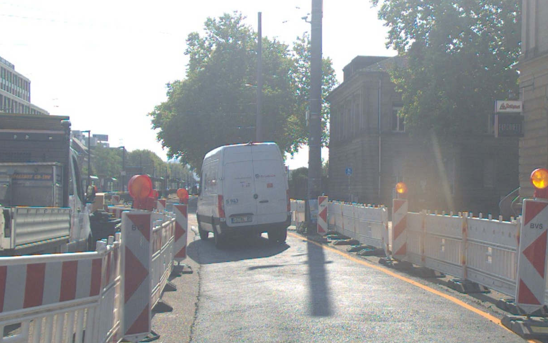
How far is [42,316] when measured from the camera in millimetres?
4514

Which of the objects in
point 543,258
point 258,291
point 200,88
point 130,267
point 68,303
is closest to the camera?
point 68,303

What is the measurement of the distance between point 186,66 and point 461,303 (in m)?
74.1

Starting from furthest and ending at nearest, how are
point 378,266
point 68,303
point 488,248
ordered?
point 378,266, point 488,248, point 68,303

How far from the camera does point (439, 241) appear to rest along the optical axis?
1233cm

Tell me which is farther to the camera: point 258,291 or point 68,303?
point 258,291

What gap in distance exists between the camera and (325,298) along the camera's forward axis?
932 centimetres

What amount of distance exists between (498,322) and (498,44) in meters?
40.7

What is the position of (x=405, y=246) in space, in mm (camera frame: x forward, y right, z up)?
(13799, 2531, -1384)

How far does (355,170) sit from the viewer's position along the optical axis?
5710 centimetres

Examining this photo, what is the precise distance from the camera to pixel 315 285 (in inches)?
425

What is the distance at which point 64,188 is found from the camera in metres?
10.8

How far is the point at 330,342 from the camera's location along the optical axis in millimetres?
6837

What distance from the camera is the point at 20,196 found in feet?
33.4

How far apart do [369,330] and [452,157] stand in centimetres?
4978

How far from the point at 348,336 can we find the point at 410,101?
42.6 meters

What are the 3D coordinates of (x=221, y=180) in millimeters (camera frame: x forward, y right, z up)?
(18855, -1334, -228)

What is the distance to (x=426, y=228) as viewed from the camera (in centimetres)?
1309

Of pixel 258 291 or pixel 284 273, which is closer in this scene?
pixel 258 291

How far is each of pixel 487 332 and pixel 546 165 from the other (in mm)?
19134

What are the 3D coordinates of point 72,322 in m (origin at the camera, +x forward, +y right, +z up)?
(4.79, -1.29, -0.92)

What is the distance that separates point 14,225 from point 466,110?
4011cm

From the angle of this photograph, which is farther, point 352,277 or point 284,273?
point 284,273
